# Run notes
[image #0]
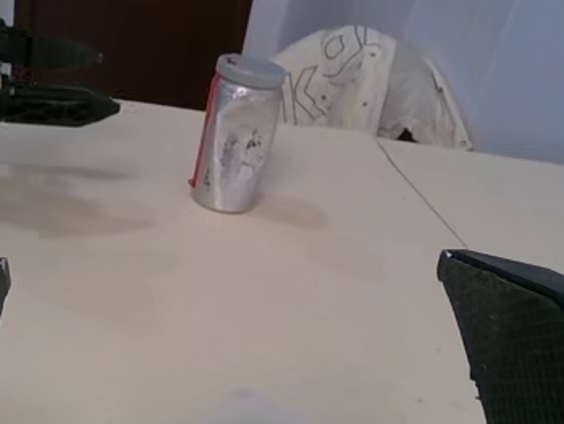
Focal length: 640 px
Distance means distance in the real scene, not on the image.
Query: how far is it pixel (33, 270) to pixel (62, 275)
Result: 17 mm.
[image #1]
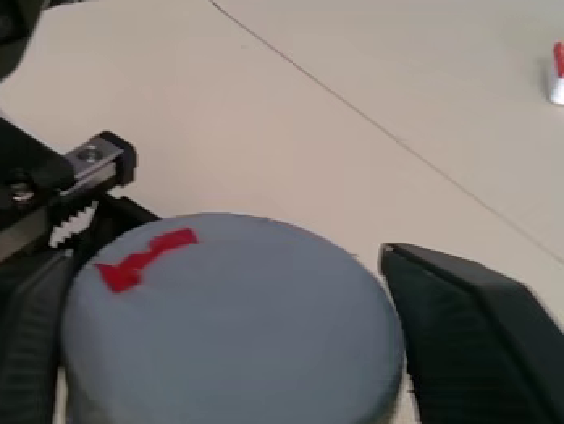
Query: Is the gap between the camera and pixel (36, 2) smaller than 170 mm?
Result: Yep.
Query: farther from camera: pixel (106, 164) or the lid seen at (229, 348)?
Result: Pixel (106, 164).
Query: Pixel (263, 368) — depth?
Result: 83 mm.
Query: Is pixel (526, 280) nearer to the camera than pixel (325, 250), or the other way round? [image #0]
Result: Pixel (526, 280).
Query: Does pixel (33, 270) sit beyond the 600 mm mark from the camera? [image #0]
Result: Nope.
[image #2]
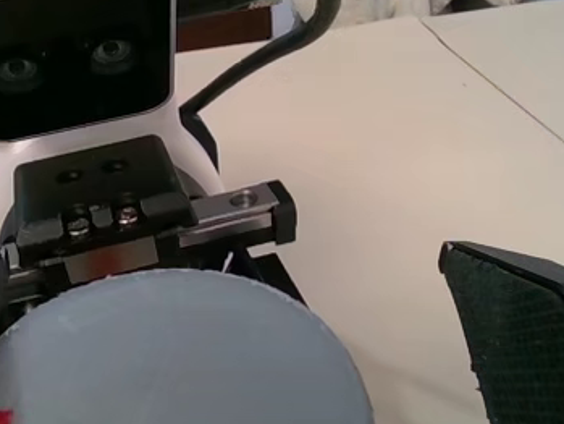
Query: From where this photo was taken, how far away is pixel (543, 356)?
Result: 80 mm.
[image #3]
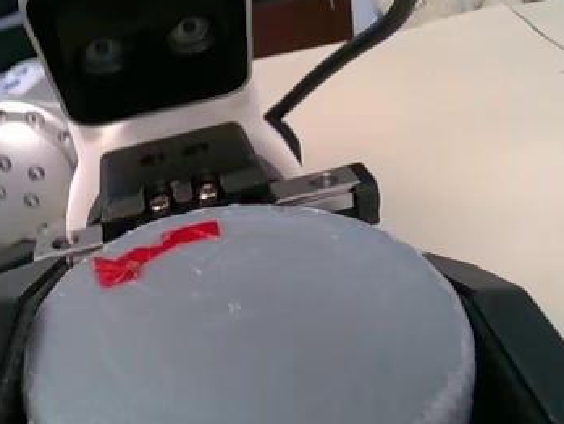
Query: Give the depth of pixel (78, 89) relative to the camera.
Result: 130 mm.
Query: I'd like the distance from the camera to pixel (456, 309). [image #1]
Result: 85 mm.
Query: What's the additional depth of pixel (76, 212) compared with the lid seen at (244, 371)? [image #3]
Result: 98 mm.
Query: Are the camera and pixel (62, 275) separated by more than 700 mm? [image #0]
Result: Nope.
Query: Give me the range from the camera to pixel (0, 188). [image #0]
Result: 424 mm.
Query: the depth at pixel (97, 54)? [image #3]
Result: 123 mm.
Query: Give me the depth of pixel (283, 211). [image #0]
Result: 513 mm.
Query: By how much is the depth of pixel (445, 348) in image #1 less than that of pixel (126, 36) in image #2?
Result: 29 mm.
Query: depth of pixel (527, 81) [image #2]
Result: 547 mm.
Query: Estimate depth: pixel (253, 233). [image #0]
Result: 467 mm.
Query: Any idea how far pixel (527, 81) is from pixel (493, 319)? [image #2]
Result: 498 mm.
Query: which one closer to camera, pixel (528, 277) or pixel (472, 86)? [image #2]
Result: Pixel (528, 277).
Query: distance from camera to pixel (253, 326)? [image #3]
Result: 71 mm.
